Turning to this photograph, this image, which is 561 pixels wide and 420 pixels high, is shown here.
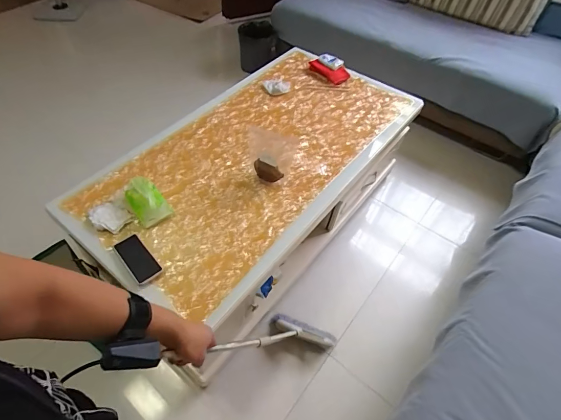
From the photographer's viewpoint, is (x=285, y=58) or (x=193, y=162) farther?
(x=285, y=58)

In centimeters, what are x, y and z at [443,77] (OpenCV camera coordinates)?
(85.1, -70.4, 197.0)

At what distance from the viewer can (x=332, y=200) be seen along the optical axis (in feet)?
4.05

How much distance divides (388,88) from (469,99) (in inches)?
23.69

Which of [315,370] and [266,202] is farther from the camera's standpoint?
[315,370]

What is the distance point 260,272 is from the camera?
1.04m

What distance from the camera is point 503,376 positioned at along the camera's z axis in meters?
0.97

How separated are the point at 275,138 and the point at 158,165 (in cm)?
45.5

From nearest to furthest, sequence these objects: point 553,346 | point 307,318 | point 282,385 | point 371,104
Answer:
point 553,346
point 282,385
point 307,318
point 371,104

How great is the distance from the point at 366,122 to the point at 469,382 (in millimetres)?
972

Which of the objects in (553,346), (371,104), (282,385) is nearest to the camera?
(553,346)

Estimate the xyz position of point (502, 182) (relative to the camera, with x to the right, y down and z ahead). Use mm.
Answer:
(1176, -147, 2024)

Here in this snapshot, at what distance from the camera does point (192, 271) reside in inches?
38.63

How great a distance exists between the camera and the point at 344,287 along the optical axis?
1440 millimetres

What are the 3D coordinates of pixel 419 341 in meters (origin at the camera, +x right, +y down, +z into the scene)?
(0.481, 0.461, 1.299)

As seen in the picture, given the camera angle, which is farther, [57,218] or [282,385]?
[282,385]

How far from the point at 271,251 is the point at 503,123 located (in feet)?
5.11

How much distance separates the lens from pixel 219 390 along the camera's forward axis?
1.22 m

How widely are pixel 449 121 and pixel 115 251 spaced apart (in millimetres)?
1832

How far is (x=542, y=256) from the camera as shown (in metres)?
1.18

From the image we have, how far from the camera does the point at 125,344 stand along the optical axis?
42.8 centimetres

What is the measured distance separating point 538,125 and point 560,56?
46.8 cm

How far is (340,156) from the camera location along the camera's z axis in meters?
1.36
